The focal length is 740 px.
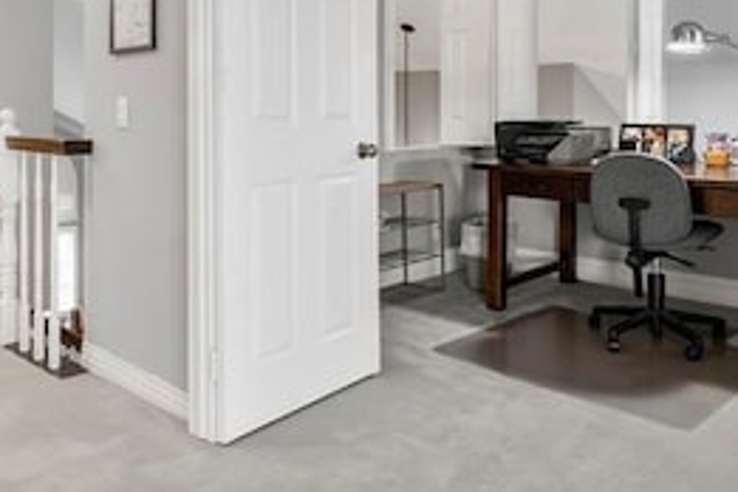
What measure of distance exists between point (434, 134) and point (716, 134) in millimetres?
1629

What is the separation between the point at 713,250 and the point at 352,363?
219 centimetres

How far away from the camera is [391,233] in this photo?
4.63 metres

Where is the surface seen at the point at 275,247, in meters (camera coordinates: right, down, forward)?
(-0.31, -0.01, 2.58)

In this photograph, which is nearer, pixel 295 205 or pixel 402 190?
pixel 295 205

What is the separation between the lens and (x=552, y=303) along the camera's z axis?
4015 millimetres

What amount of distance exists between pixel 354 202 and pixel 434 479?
1.05 m

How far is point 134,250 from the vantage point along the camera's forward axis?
2824mm

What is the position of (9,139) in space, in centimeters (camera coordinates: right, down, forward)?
(-156, -48, 327)

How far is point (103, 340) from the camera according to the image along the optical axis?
3.06 meters

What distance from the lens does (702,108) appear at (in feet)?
12.6

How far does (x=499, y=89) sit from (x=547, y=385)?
2094 millimetres

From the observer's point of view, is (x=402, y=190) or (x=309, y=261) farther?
(x=402, y=190)

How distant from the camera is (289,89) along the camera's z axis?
2523 millimetres

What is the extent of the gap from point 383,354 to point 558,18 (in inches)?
94.0

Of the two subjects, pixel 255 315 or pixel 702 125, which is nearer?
pixel 255 315

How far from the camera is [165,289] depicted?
2704mm

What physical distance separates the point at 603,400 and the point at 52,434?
1899 millimetres

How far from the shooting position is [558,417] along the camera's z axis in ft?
8.77

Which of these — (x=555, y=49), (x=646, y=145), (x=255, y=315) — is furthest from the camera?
(x=555, y=49)

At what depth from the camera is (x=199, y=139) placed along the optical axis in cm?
235

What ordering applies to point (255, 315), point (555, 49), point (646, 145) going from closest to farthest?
point (255, 315) < point (646, 145) < point (555, 49)

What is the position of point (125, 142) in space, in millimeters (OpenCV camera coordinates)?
(-905, -404, 2791)
